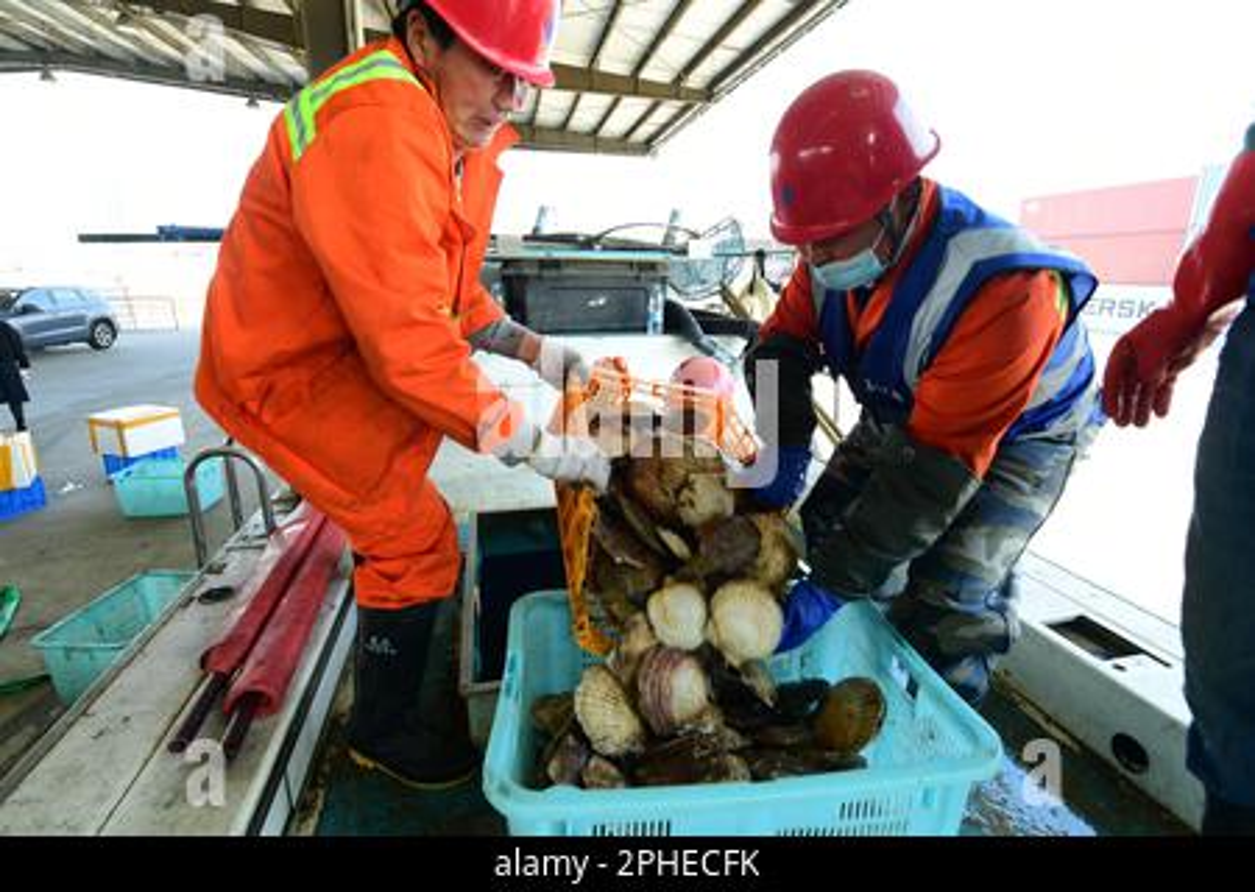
(1) I'm curious how wide the red safety helmet at pixel x=843, y=157 is. Reply in plain English.
Solution: Maybe 0.192 metres.
(2) what length is the rubber boot at pixel x=402, y=703
Reply in plain English.
Solution: Around 0.313 metres long.
(3) how long is the blue plastic crate at pixel x=812, y=804
Reply in plain English.
Solution: Around 0.588 metres, longest side.
(4) Say the depth of the red safety helmet at pixel x=843, y=157. Reply in plain English.
Solution: Maybe 1.075 metres.
